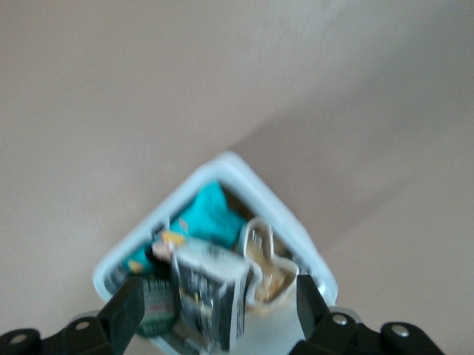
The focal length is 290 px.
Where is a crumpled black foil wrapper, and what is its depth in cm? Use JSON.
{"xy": [204, 292], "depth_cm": 19.7}
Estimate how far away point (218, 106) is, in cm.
30.7
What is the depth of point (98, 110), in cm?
31.3
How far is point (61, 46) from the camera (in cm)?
30.0
